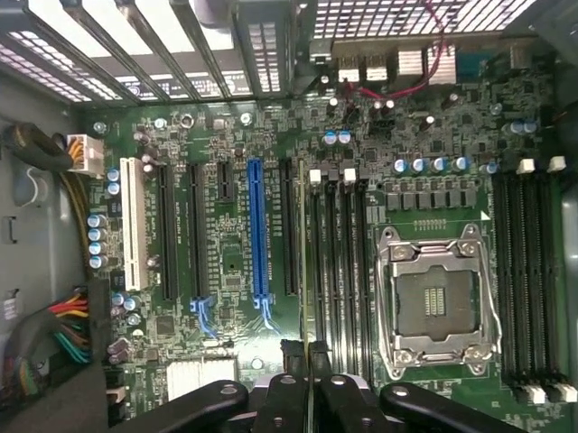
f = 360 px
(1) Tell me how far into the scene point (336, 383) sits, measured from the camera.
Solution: 3.9 inches
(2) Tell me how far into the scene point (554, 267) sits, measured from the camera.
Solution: 9.3 inches
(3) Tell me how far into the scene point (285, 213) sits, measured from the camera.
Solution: 9.2 inches
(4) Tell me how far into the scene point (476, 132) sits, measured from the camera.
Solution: 9.5 inches
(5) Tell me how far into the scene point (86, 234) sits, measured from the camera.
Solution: 9.4 inches
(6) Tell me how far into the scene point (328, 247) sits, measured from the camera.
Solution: 9.4 inches
